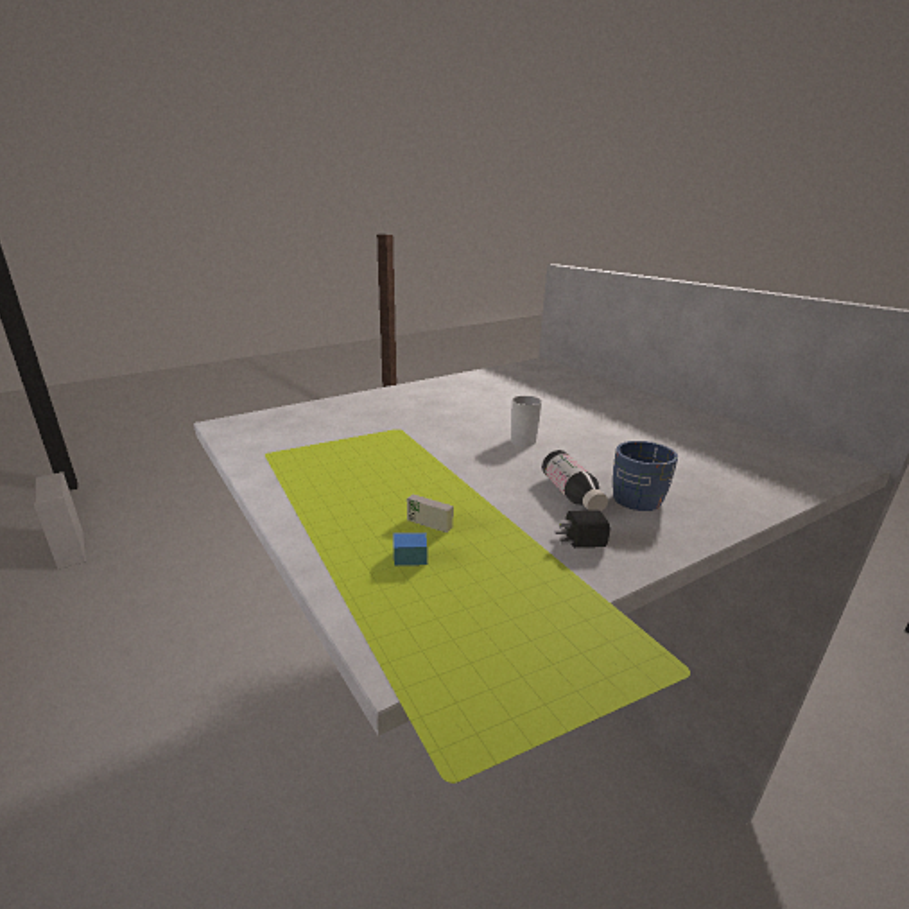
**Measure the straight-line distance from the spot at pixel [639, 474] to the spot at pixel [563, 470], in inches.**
4.0

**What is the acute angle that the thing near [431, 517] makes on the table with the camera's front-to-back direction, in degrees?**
62

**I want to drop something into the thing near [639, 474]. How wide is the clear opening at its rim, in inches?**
2.8

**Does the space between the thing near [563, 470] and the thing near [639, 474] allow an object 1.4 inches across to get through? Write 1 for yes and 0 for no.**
0

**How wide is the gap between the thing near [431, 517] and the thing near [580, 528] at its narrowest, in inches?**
5.1

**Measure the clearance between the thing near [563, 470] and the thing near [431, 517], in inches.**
6.8

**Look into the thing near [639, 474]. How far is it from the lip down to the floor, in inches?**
2.8

